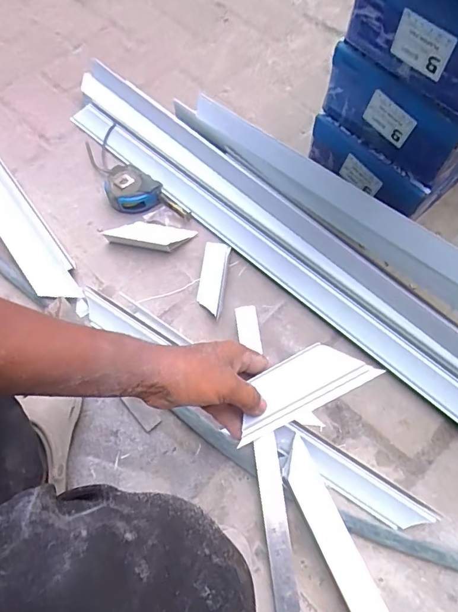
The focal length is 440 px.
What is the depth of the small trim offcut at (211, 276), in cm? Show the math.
Edges: (220, 243), (209, 313)
True span ~ 11.8 cm
Apparent span = sqrt((220 - 209)**2 + (313 - 243)**2) = 71 px
Distance = focal length * true span / apparent span = 440 * 11.8 / 71 = 73.1 cm
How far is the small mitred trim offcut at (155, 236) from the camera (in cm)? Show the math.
Edges: (101, 232), (197, 234)
True span ~ 16.8 cm
Apparent span = sqrt((197 - 101)**2 + (234 - 232)**2) = 96 px
Distance = focal length * true span / apparent span = 440 * 16.8 / 96 = 77.0 cm
